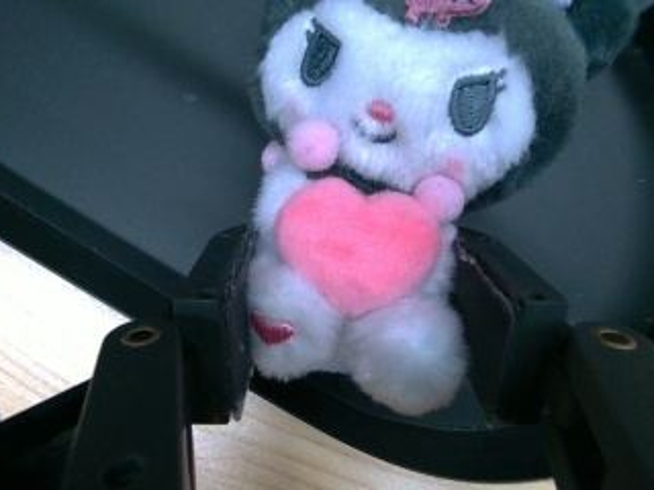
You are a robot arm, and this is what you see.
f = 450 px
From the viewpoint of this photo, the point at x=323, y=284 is 2.9 in away.
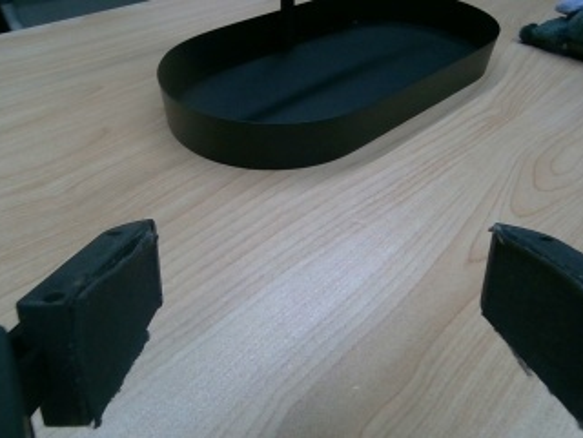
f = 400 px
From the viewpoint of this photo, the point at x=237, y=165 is 9.1 in away.
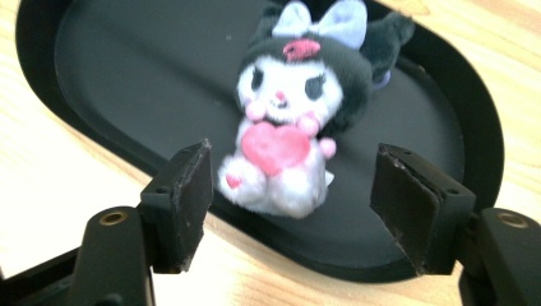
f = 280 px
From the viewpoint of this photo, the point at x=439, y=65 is 6.9 in away.
